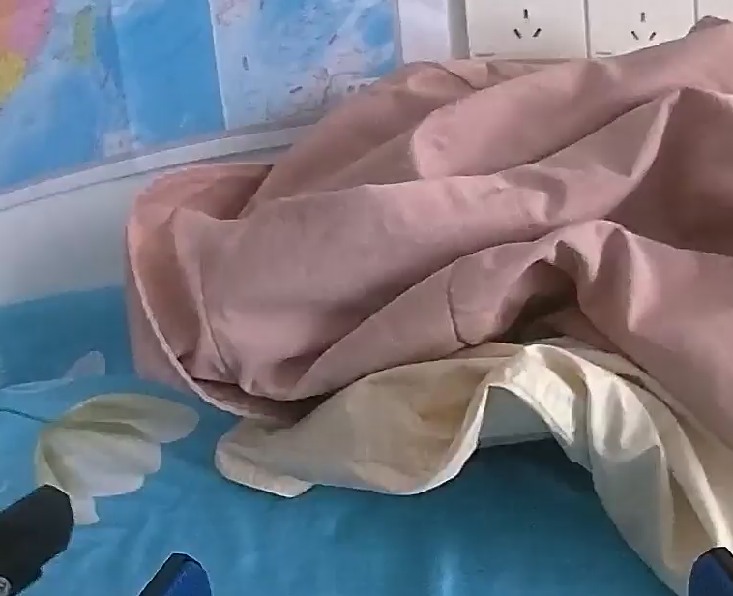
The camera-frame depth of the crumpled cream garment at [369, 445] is 25.0 centimeters.
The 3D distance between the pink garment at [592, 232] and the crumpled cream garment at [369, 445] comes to 13.0 centimeters.
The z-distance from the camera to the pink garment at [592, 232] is 23.1 centimeters.
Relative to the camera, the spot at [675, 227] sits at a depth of 25.5 centimeters.
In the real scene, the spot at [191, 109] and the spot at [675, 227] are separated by 34.5 centimeters, point to point.
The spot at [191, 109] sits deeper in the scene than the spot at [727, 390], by 23.4 centimeters.
